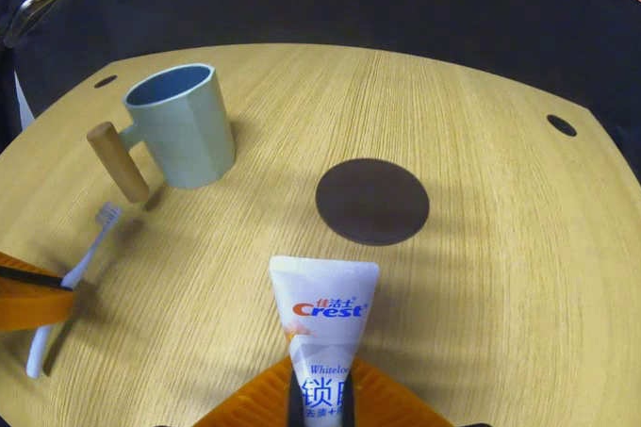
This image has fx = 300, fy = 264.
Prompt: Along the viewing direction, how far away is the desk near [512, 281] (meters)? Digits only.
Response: 0.18

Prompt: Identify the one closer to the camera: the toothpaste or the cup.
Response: toothpaste

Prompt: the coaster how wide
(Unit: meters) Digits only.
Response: 0.09

